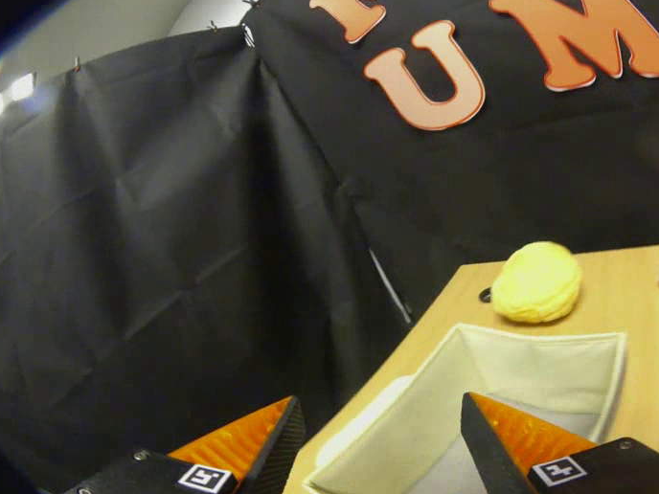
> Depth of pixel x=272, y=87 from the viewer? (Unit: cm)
About 102.0 cm from the camera.
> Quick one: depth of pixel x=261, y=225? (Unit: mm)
Roughly 916 mm from the viewpoint.
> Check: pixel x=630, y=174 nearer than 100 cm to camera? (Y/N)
Y
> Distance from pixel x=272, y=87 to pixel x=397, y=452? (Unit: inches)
48.7 in or so.
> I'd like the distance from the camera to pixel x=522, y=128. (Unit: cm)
That's 57.5 cm.
